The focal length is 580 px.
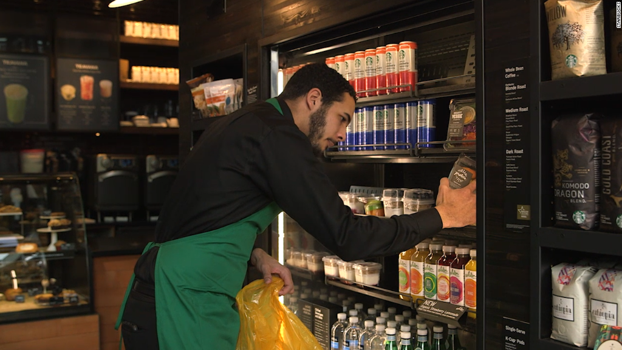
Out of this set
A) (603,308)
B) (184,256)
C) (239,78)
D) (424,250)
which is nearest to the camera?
(603,308)

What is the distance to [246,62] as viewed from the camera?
315 cm

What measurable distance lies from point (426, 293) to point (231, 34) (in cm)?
186

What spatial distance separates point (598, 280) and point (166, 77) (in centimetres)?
584

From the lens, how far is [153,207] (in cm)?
636

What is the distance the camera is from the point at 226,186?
74.3 inches

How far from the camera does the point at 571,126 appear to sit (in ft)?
5.34

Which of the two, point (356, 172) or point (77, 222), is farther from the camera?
point (77, 222)

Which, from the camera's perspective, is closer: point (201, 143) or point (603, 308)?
point (603, 308)

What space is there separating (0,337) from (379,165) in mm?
2476

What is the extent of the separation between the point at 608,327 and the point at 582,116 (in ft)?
1.88

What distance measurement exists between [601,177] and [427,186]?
45.4 inches

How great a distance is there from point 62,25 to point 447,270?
5.45m

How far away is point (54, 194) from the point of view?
13.0ft

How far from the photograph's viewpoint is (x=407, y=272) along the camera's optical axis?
2461 mm

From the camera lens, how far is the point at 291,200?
181cm

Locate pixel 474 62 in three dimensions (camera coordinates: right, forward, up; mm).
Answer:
(632, 2244, 436)

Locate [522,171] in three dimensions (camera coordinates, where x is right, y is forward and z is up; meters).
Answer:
(0.64, 1.76, 0.01)

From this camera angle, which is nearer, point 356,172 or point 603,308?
point 603,308

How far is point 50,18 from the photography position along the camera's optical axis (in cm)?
622

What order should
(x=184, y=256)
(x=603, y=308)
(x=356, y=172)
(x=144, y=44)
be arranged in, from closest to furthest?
(x=603, y=308) → (x=184, y=256) → (x=356, y=172) → (x=144, y=44)

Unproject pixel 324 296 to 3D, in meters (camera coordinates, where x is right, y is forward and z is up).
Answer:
(0.07, 3.11, -0.65)

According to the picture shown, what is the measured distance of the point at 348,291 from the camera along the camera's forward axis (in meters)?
3.09
